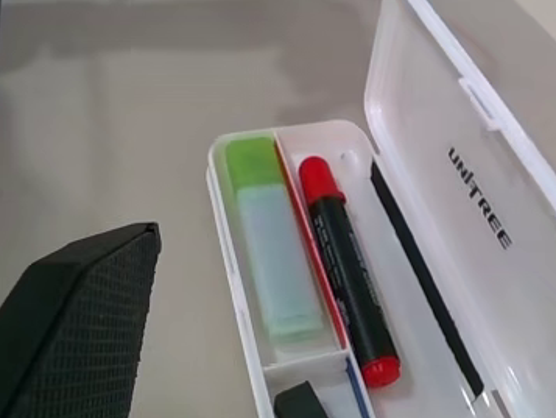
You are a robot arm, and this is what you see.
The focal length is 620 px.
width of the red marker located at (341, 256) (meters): 0.018
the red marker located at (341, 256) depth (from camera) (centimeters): 28.1
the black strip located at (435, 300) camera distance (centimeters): 27.8
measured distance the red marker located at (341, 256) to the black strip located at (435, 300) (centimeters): 4.7
